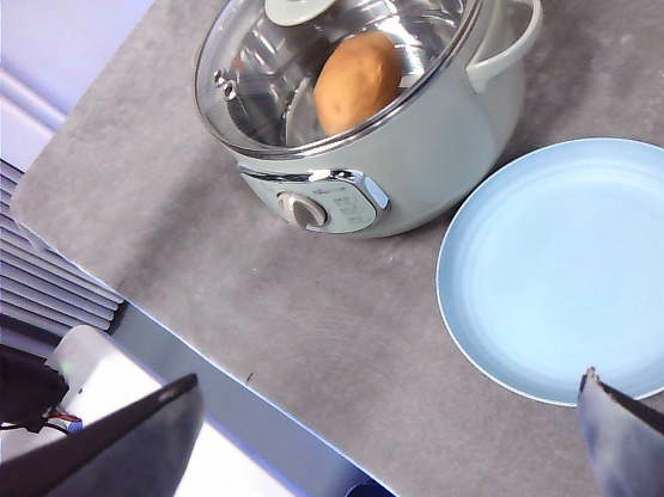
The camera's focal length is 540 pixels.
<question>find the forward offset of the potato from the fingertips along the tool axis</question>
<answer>Still 33.1 cm.</answer>
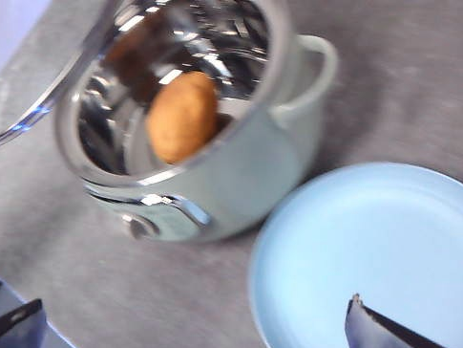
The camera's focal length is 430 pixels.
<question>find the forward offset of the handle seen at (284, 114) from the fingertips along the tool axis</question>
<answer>Still 21.6 cm.</answer>
